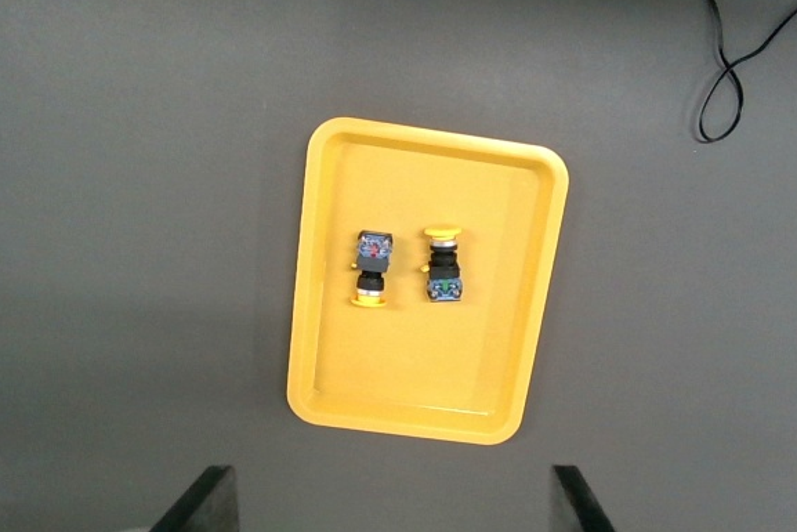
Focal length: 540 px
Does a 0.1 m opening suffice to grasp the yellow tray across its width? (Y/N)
N
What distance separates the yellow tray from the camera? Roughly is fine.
0.62 m
